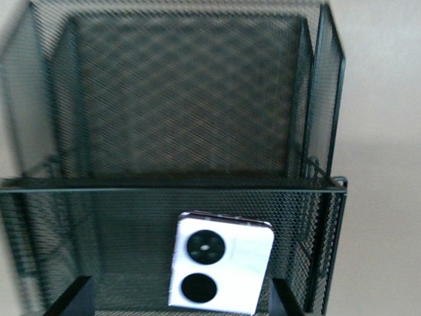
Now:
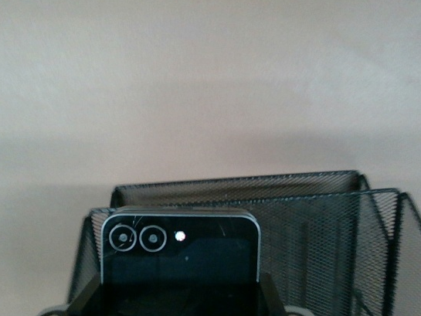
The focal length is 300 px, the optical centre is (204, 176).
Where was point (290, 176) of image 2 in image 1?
[235, 16]
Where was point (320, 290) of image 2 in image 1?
[260, 140]
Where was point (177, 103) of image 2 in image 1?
out of view
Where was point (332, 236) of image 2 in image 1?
[273, 83]
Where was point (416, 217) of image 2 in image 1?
[329, 21]
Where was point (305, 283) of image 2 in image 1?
[246, 131]
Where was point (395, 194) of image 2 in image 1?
[318, 10]
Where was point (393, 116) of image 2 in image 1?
out of view
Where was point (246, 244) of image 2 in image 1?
moved
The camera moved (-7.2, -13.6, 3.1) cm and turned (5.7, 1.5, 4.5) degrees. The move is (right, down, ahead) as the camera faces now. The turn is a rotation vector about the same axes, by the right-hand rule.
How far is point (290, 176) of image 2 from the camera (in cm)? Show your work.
Match in image 1: (235, 16)
Lens distortion: small
With the camera's turn undone = (235, 16) rotated by (-5.7, -1.5, -4.5) degrees = (215, 51)
Disparity in y = 51 - 176 = -125 px
Pixels from centre = 51 - 176 = -125 px
Depth = (focal length * move down - pixels from centre * move ahead) / disparity = (300 * (-13.6) - (-125) * 3.1) / (-125) = (-4080 - (-387.5)) / (-125) = -3692.5 / (-125) = 29.5 cm
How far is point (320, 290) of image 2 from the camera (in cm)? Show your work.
Match in image 1: (260, 140)
Lens distortion: small
With the camera's turn undone = (260, 140) rotated by (-5.7, -1.5, -4.5) degrees = (250, 166)
Disparity in y = 166 - 290 = -124 px
Pixels from centre = 166 - 176 = -10 px
Depth = (focal length * move down - pixels from centre * move ahead) / disparity = (300 * (-13.6) - (-10) * 3.1) / (-124) = (-4080 - (-31)) / (-124) = -4049 / (-124) = 32.7 cm
